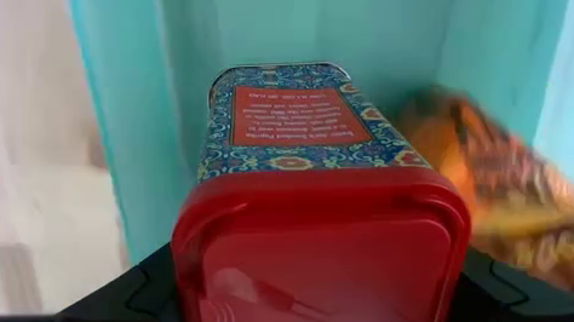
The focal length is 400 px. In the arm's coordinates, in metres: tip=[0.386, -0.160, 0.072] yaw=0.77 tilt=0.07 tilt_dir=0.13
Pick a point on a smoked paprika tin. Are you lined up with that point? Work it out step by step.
Smoked paprika tin: pixel (325, 225)
Spot straight below the gripper: (310, 234)
Gap right in the image ≈ -0.004 m
Gap up in the image ≈ 0.028 m
Image right, in the arm's axes = (cos(yaw), sin(yaw)) = (cos(0.77), sin(0.77)) = (0.718, 0.696)
Image up, in the arm's axes = (-sin(yaw), cos(yaw)) = (-0.696, 0.718)
Move = gap right × image right + gap up × image up = -0.004 × (0.718, 0.696) + 0.028 × (-0.696, 0.718) = (-0.022, 0.017) m
New position = tip + move = (0.386, -0.160) + (-0.022, 0.017) = (0.364, -0.143) m
Distance to move = √((-0.022)² + 0.017²) = 0.028 m
Lined up (within 0.02 m)? 0.028 ≥ 0.02, so no
